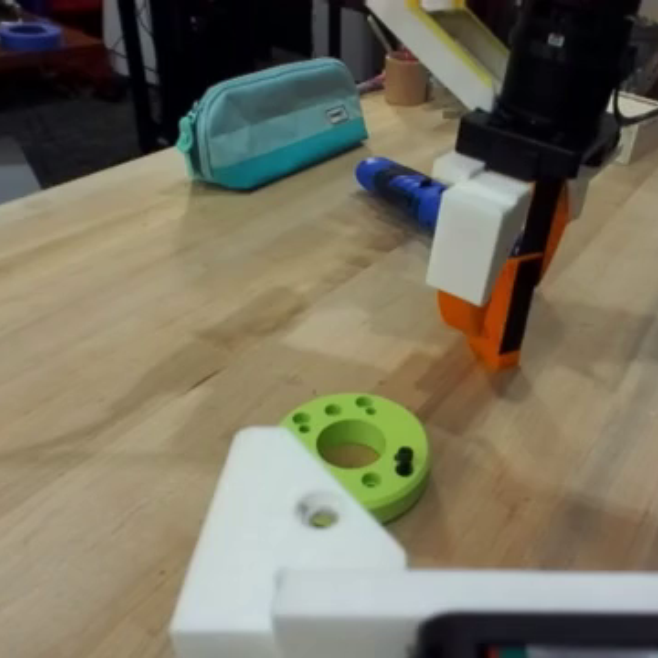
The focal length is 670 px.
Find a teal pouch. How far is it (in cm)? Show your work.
Location: (271, 117)
Edges: (249, 74), (290, 174)
Span in the image = sqrt((290 - 249)**2 + (174 - 74)**2) = 108 px
Real span ~ 9.9 cm
Depth = focal length * real span / span in the image = 670 * 9.9 / 108 = 61.4 cm
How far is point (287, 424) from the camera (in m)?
0.369
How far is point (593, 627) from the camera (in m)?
0.071
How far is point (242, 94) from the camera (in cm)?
61.3
